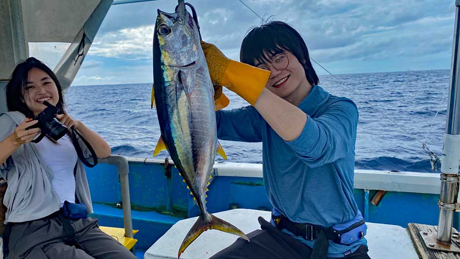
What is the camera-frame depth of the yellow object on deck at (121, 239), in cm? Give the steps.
Edges: (99, 226), (137, 232)
True span across the line of sight: about 33.4 cm
Span in the image = sqrt((137 - 99)^2 + (232 - 226)^2) = 38 px
Focal length: about 310 px
Depth = focal length * true span / span in the image = 310 * 33.4 / 38 = 272.5 cm
